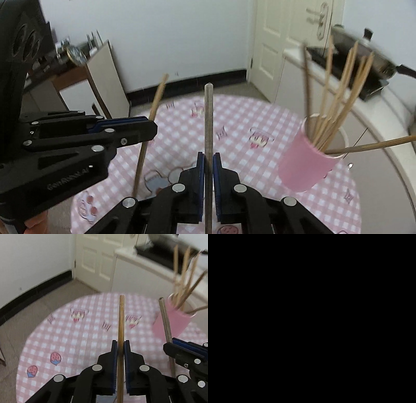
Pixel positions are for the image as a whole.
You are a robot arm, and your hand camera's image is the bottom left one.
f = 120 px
Can you tell how far the white door at x=107, y=239 is from the camera?
(a) 1043mm (b) 331mm (c) 588mm
=> (a)
Is the pink checked cloth at x=71, y=341 at a shallower depth than the point at x=189, y=359?
(a) No (b) Yes
=> (a)
What is the Euclidean distance between the wooden chopstick at x=121, y=319 and the pink checked cloth at x=71, y=341?
(a) 187mm (b) 398mm (c) 848mm (d) 1808mm
=> (a)
